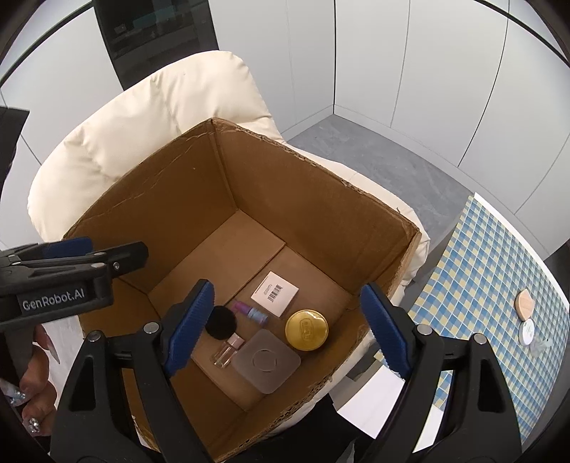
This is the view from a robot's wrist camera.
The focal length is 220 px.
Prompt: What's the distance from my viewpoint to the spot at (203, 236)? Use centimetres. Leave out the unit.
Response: 40.8

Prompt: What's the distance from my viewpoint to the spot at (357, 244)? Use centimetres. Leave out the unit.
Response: 23.8

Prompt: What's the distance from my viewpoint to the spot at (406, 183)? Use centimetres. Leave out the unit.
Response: 99.2

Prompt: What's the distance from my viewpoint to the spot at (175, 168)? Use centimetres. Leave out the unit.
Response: 27.8

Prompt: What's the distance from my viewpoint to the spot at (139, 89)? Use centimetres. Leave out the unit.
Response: 27.4

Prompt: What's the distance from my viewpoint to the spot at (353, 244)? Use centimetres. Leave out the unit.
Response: 24.3

